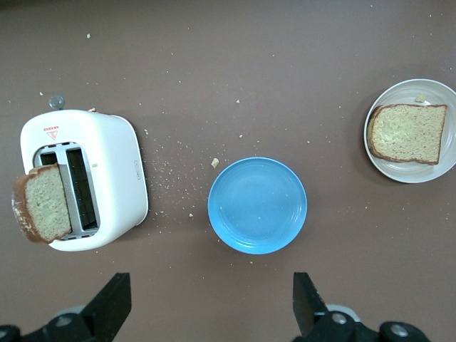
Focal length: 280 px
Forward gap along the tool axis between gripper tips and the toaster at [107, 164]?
268 millimeters

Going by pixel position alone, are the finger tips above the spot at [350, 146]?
no

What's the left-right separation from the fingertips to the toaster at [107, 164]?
181 millimeters to the left

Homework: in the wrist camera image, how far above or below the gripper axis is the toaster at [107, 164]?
54 millimeters up

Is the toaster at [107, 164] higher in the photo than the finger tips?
yes

